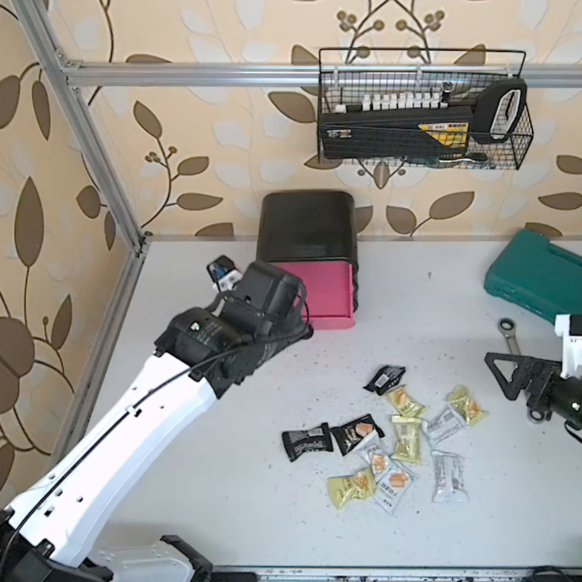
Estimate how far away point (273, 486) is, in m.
0.868
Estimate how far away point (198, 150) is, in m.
1.068
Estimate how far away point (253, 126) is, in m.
1.029
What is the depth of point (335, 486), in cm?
85.3
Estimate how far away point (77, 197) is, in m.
1.036
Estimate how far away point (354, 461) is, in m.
0.892
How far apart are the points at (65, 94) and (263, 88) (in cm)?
36.4
